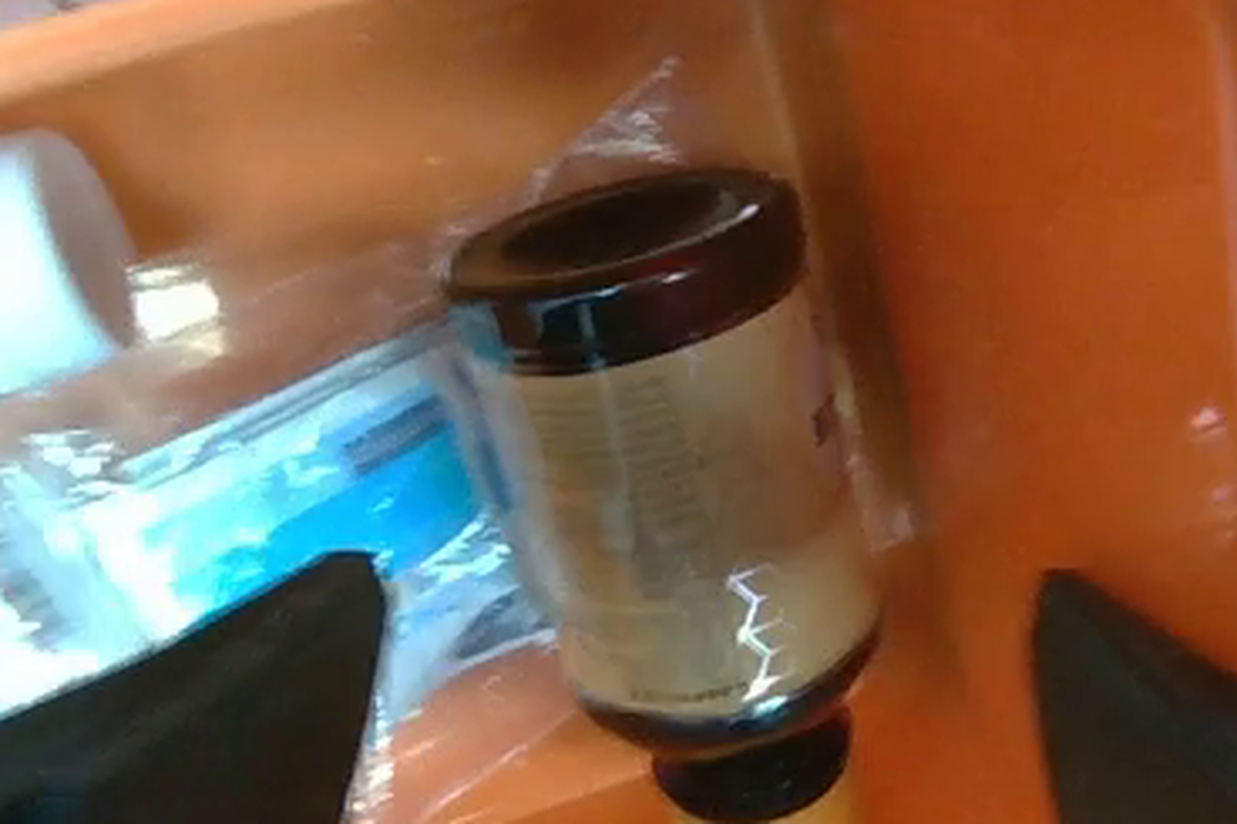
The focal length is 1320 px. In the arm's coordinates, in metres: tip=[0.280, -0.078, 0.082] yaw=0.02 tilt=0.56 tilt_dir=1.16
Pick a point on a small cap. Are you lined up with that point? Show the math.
Small cap: pixel (8, 227)
Spot straight below the gripper: (671, 551)
Gap right in the picture ≈ -0.070 m
Gap up in the picture ≈ 0.041 m
Picture right, in the arm's axes = (cos(yaw), sin(yaw)) = (cos(0.02), sin(0.02)) = (1.000, 0.020)
Picture up, in the arm's axes = (-sin(yaw), cos(yaw)) = (-0.020, 1.000)
Move = gap right × picture right + gap up × picture up = -0.070 × (1.000, 0.020) + 0.041 × (-0.020, 1.000) = (-0.071, 0.040) m
Target = tip + move = (0.280, -0.078) + (-0.071, 0.040) = (0.209, -0.038) m
Length of the move = √((-0.071)² + 0.040²) = 0.081 m
Lined up (within 0.02 m)? 0.081 ≥ 0.02, so no
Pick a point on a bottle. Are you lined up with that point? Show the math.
Bottle: pixel (633, 321)
Spot straight below the gripper: (671, 551)
Gap right in the picture ≈ -0.003 m
Gap up in the picture ≈ 0.029 m
Picture right, in the arm's axes = (cos(yaw), sin(yaw)) = (cos(0.02), sin(0.02)) = (1.000, 0.020)
Picture up, in the arm's axes = (-sin(yaw), cos(yaw)) = (-0.020, 1.000)
Move = gap right × picture right + gap up × picture up = -0.003 × (1.000, 0.020) + 0.029 × (-0.020, 1.000) = (-0.004, 0.029) m
Target = tip + move = (0.280, -0.078) + (-0.004, 0.029) = (0.276, -0.049) m
Length of the move = √((-0.004)² + 0.029²) = 0.029 m
Lined up (within 0.02 m)? 0.029 ≥ 0.02, so no
